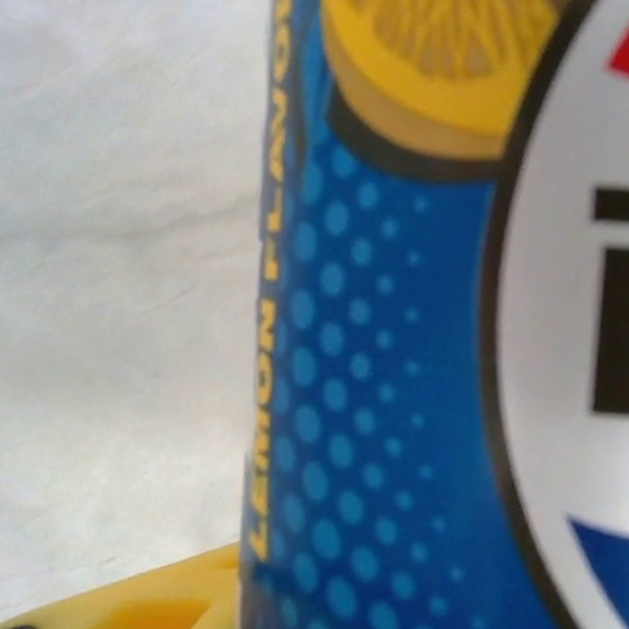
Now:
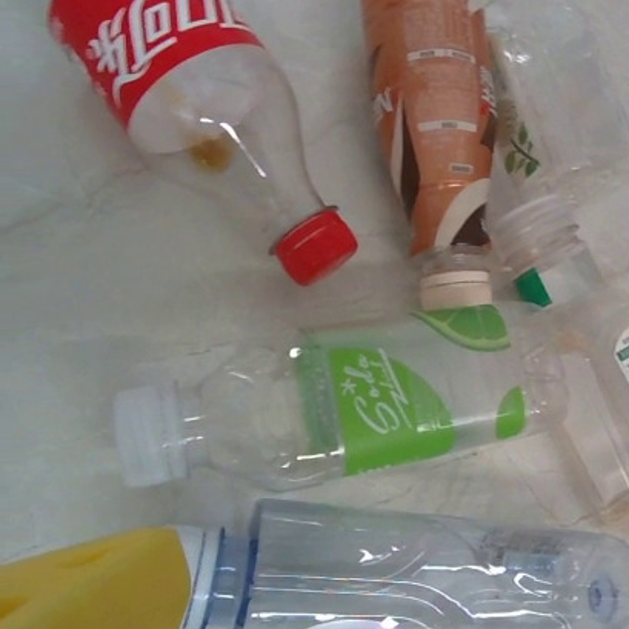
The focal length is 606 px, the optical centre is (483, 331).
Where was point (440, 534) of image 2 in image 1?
out of view
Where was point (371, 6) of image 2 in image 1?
out of view
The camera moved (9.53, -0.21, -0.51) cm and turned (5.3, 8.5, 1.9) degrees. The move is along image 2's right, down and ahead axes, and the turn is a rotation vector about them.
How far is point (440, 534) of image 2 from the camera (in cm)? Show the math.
Match in image 1: out of view, so can't triangulate
Estimated depth ≈ 21.5 cm
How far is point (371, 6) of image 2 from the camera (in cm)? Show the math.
Match in image 1: out of view, so can't triangulate
Estimated depth ≈ 26.5 cm
